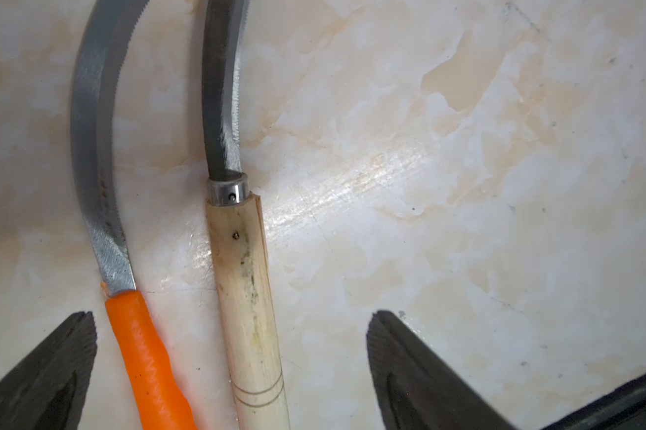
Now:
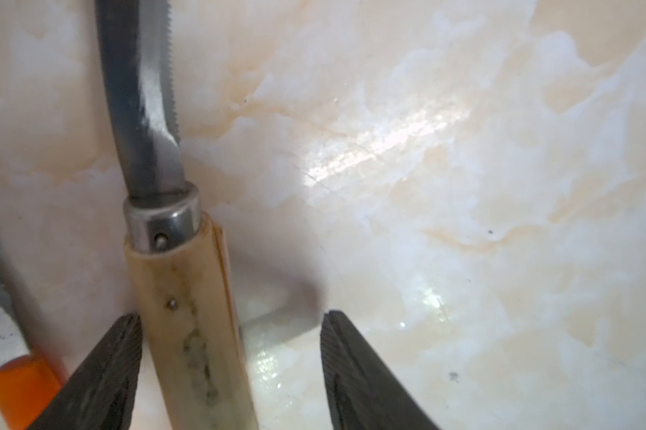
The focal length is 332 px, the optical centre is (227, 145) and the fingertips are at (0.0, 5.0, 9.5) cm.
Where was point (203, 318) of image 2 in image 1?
[252, 245]
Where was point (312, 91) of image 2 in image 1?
[307, 122]
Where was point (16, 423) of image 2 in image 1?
[120, 336]
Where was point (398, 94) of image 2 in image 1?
[354, 124]
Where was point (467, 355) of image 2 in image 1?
[409, 297]
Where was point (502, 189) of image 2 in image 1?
[417, 181]
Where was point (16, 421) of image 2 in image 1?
[121, 335]
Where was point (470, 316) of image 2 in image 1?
[408, 268]
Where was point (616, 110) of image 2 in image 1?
[474, 135]
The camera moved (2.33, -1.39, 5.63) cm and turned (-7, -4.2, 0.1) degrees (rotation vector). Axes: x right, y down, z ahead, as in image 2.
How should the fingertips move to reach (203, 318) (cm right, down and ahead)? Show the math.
In image 1: (252, 245)
Lens distortion: small
With the camera's turn undone = (252, 245) rotated by (7, 4.2, -0.1) degrees = (276, 203)
Parallax in y = 203 - 318 = -115 px
Pixels from centre = 203 - 145 = 58 px
Depth = (focal length × move down - pixels from centre × move ahead) / parallax = (332 × (-1.39) - 58 × 5.63) / (-115) = (-461.48 - 326.54) / (-115) = -788.02 / (-115) = 6.9 cm
Right of the camera ≈ -0.5 cm
Down from the camera ≈ 3.3 cm
From the fingertips = (right, down, depth) - fingertips = (-0.5, 3.3, 6.9) - (0.0, 5.0, 9.5) = (-0.5, -1.7, -2.6) cm
Between the fingers? no
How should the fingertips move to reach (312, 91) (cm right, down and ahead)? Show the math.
In image 1: (307, 122)
Lens distortion: small
With the camera's turn undone = (307, 122) rotated by (7, 4.2, -0.1) degrees = (335, 80)
Parallax in x = 335 - 312 = 23 px
Pixels from centre = 335 - 227 = 108 px
Depth = (focal length × move right - pixels from centre × move ahead) / parallax = (332 × 2.33 - 108 × 5.63) / 23 = (773.56 - 608.04) / 23 = 165.52 / 23 = 7.2 cm
Right of the camera = (x - centre x) × depth / focal length = (312 - 227) × 7.2 / 332 = 1.8 cm
Down from the camera = (y - centre y) × depth / focal length = (91 - 145) × 7.2 / 332 = -1.2 cm
From the fingertips = (right, down, depth) - fingertips = (1.8, -1.2, 7.2) - (0.0, 5.0, 9.5) = (1.8, -6.2, -2.3) cm
Between the fingers? no
